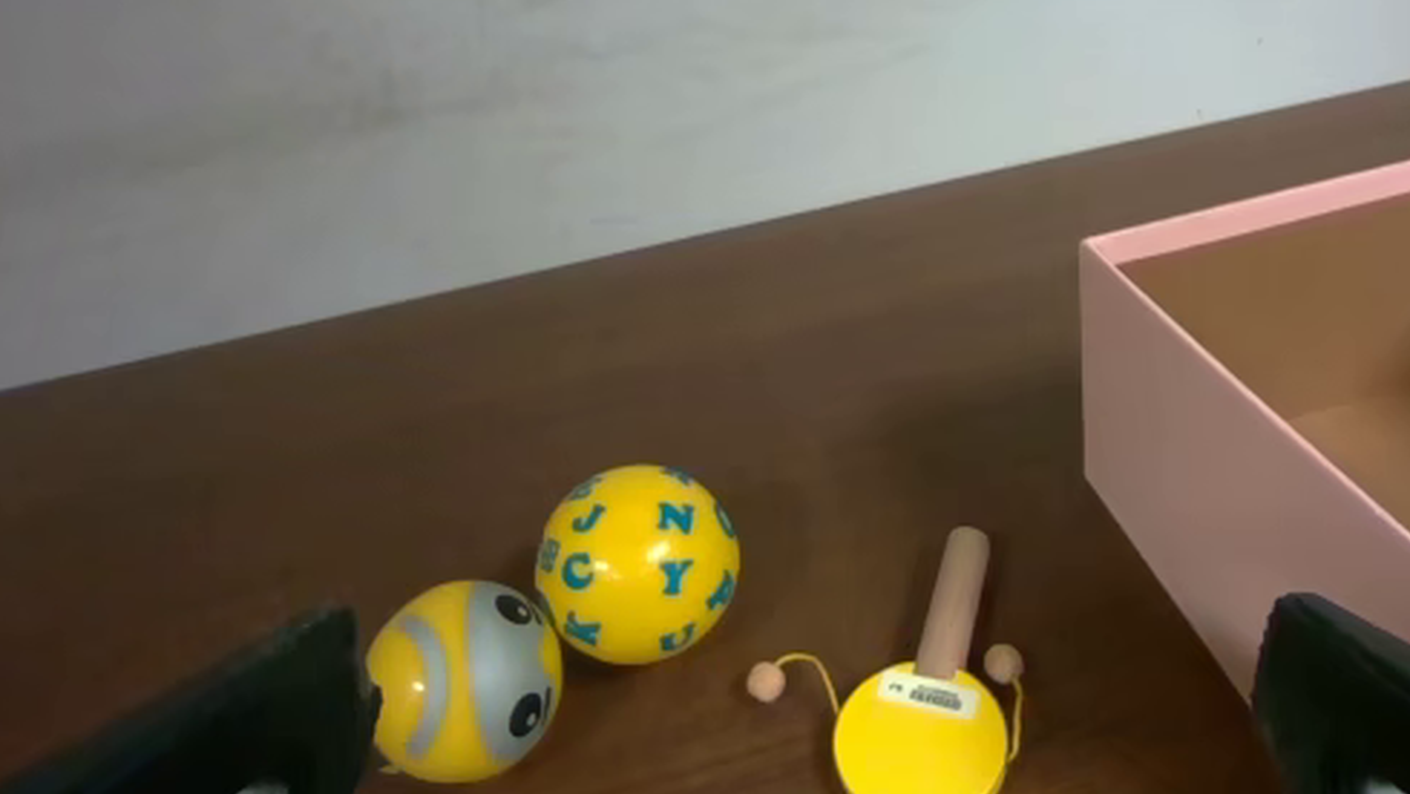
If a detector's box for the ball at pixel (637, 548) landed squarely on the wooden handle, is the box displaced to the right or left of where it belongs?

Right

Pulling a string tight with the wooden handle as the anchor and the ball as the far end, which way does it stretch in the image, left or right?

Left

